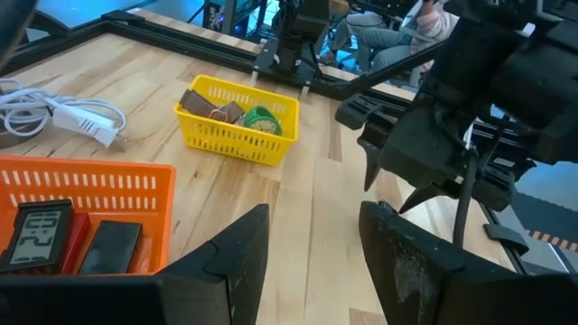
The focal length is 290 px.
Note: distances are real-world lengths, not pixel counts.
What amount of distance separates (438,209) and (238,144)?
303 millimetres

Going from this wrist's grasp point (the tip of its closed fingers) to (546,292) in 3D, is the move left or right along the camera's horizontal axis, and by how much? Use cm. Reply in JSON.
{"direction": "right", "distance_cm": 2.3}

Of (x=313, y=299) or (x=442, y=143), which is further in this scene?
(x=313, y=299)

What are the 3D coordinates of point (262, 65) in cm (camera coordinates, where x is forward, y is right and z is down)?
(60.0, -5.9, -20.5)

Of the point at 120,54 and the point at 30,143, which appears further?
the point at 120,54

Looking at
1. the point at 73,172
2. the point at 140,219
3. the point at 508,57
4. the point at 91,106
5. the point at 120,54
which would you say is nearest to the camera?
the point at 508,57

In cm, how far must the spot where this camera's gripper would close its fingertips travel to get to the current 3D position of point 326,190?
29.0

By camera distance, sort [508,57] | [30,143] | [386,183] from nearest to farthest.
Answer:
[508,57]
[30,143]
[386,183]

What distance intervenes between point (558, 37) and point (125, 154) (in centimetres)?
41.3

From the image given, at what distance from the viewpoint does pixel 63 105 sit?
1.077 feet

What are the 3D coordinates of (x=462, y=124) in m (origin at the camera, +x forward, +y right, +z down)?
(0.249, 0.147, -0.036)

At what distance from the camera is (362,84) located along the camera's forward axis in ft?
1.989

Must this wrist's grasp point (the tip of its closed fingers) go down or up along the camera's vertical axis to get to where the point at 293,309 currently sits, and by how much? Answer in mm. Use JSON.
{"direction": "down", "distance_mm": 110}

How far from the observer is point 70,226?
0.241 m

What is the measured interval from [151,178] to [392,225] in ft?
0.818

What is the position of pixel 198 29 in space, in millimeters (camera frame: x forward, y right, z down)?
(702, -224, -329)

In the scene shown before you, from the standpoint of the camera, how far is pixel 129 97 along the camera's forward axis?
43.8 cm

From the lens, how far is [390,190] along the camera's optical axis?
43.4 centimetres

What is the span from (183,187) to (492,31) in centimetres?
32.3

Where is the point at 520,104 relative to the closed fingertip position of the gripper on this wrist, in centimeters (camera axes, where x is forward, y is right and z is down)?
(8.9, 14.8, -6.1)

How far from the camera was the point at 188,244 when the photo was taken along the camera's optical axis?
0.929 feet

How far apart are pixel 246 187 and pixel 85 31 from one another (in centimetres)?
45.4

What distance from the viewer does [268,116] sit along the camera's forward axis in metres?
0.401

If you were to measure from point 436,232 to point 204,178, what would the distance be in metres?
0.310

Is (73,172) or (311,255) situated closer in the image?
(73,172)

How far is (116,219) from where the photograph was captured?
10.97 inches

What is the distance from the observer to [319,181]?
40.8 centimetres
